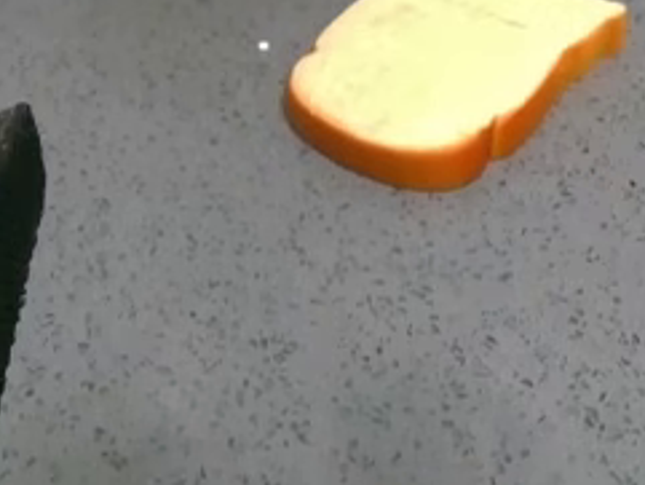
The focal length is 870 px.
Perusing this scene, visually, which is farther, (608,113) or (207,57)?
(207,57)

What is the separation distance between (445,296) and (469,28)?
5.07 inches

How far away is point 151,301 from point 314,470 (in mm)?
91

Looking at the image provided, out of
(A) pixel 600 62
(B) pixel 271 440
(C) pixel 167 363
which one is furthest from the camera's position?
(A) pixel 600 62

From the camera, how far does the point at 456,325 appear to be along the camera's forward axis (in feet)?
0.999

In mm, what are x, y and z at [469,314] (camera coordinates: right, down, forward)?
(51, 25, 306)

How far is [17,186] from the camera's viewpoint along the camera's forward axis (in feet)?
0.353

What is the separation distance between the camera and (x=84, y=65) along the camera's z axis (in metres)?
0.414

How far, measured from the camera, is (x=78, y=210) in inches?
13.94

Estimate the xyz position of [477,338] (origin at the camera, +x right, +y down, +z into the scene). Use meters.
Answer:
(0.053, 0.032, 0.301)

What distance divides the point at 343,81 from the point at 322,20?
7.4 cm

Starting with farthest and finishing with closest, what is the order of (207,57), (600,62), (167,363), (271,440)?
(207,57) → (600,62) → (167,363) → (271,440)

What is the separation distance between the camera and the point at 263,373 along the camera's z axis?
0.300 metres

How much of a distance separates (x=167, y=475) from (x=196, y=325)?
5.6cm

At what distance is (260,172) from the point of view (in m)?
0.358

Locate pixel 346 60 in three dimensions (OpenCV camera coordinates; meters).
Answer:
(0.010, -0.078, 0.368)

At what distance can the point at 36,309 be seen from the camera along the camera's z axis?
32.5cm

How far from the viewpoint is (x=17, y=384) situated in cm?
30.5

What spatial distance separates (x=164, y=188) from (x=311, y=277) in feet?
0.258

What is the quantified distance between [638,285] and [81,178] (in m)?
0.225

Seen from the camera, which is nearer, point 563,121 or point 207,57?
point 563,121

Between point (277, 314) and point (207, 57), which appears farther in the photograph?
point (207, 57)

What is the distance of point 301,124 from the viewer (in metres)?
0.363
